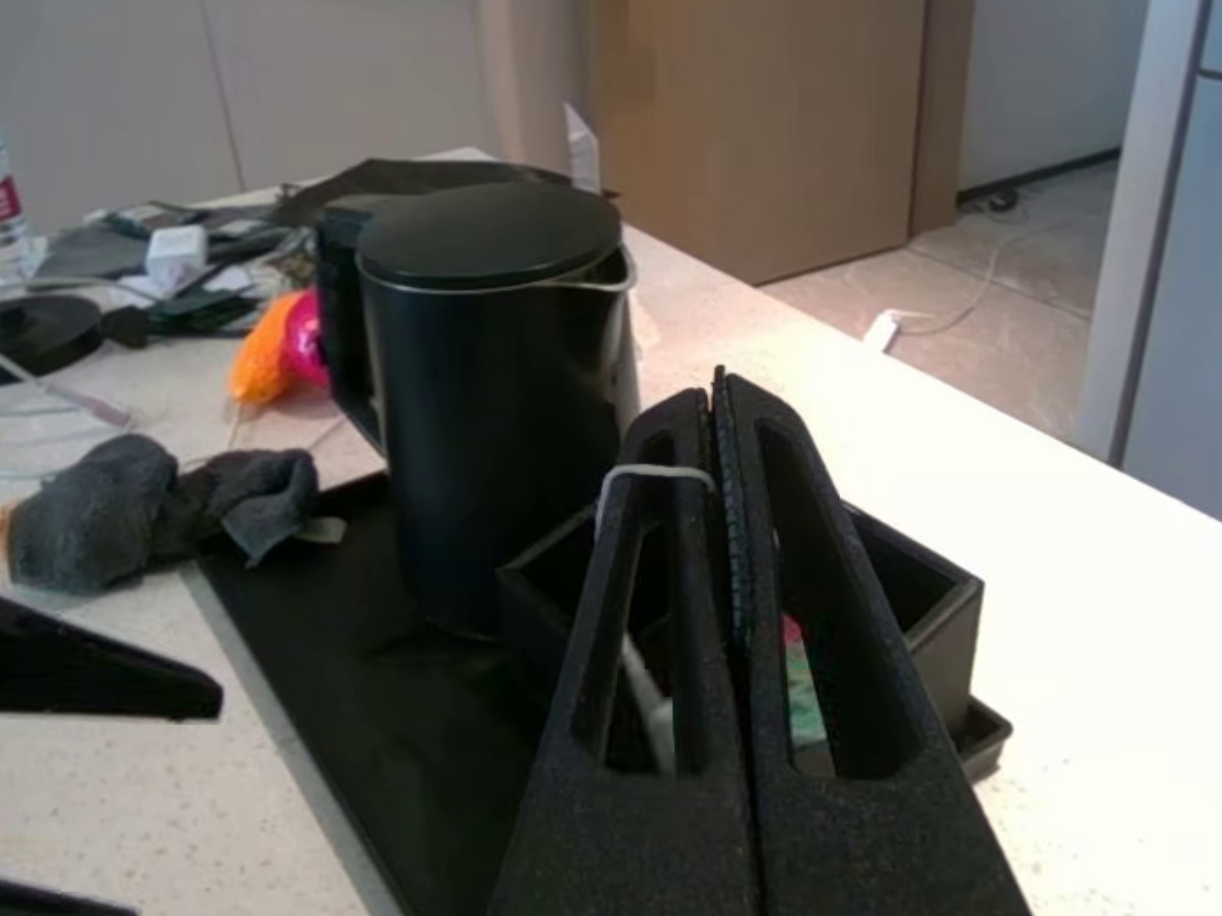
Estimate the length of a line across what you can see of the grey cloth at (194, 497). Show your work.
True size ≈ 16.3 cm
Endpoints: (5, 534), (315, 475)
Size in the image = √((315 - 5)² + (534 - 475)²) = 316 px
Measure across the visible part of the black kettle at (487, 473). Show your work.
True size ≈ 21.2 cm
Endpoints: (469, 186), (498, 634)
Size in the image = √((498 - 469)² + (634 - 186)²) = 449 px
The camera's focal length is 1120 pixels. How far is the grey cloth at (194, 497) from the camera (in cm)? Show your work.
Depth = focal length · true size / size in the image = 1120 · 16.3 / 316 = 57.8 cm
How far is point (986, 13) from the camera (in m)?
3.144
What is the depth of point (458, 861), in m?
0.428
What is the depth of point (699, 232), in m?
2.844
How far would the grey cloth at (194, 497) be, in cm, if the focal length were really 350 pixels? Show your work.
Depth = focal length · true size / size in the image = 350 · 16.3 / 316 = 18.1 cm
